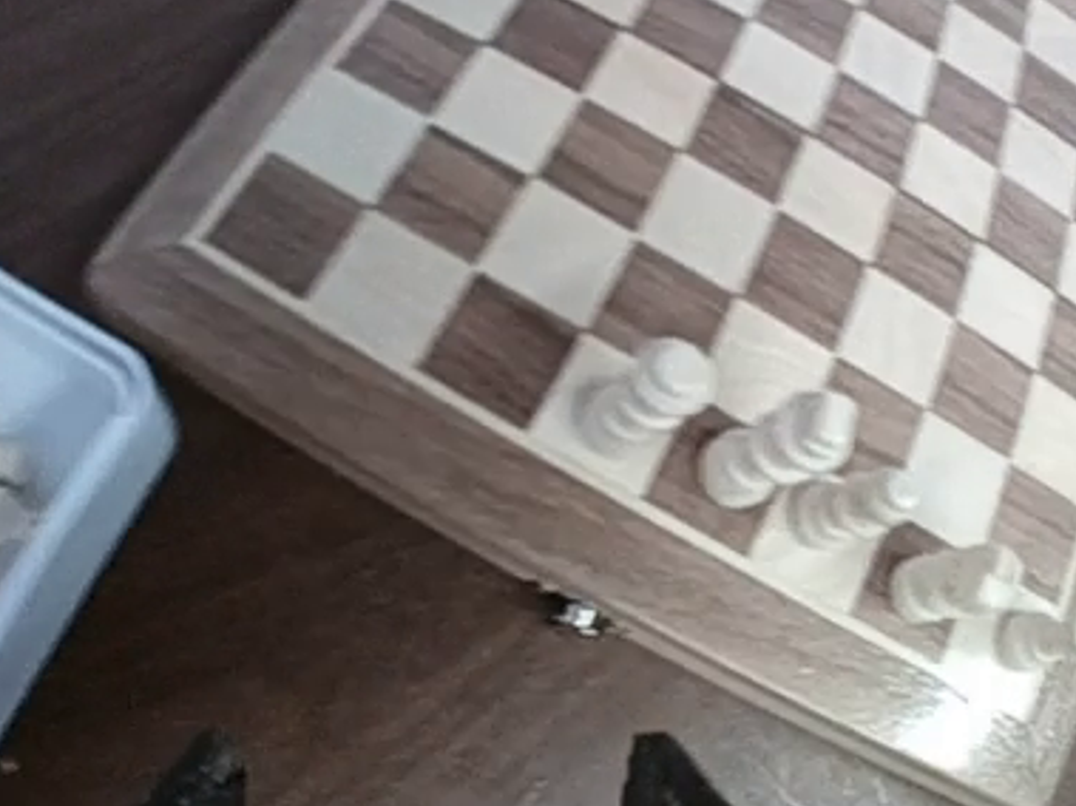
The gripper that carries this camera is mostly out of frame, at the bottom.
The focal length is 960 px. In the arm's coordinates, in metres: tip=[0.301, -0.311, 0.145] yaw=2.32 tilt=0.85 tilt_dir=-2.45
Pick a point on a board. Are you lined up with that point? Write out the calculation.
Board: pixel (662, 69)
Spot straight below the gripper: (396, 731)
Error right in the image ≈ 0.071 m
Error up in the image ≈ 0.175 m
Image right, in the arm's axes = (cos(yaw), sin(yaw)) = (cos(2.32), sin(2.32)) = (-0.681, 0.732)
Image up, in the arm's axes = (-sin(yaw), cos(yaw)) = (-0.732, -0.681)
Move = error right * image right + error up * image up = 0.071 * (-0.681, 0.732) + 0.175 * (-0.732, -0.681) = (-0.176, -0.067) m
New position = tip + move = (0.301, -0.311) + (-0.176, -0.067) = (0.125, -0.378) m
Distance to move = sqrt((-0.176)^2 + (-0.067)^2) = 0.188 m
Lined up (within 0.02 m)? 0.188 >= 0.02, so no
